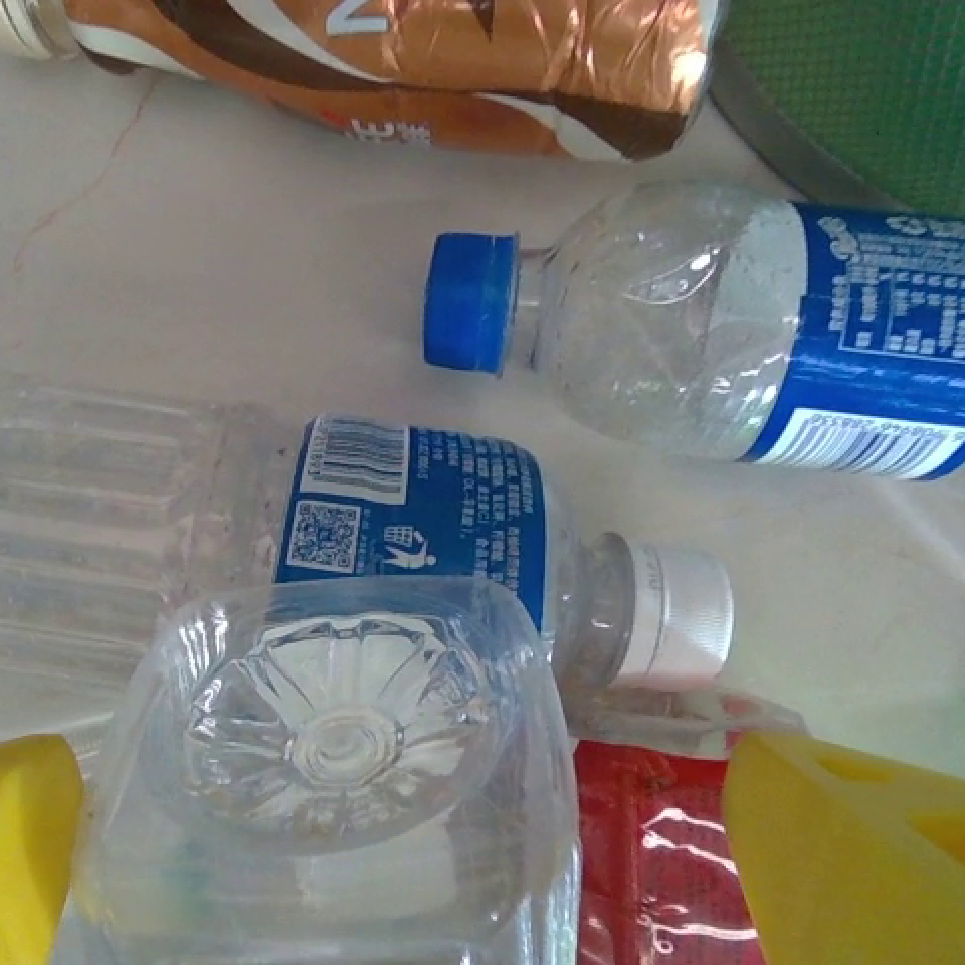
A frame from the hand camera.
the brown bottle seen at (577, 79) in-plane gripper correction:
Right: 1.4 inches; up: 3.0 inches.
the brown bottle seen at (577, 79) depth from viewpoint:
6.1 inches.
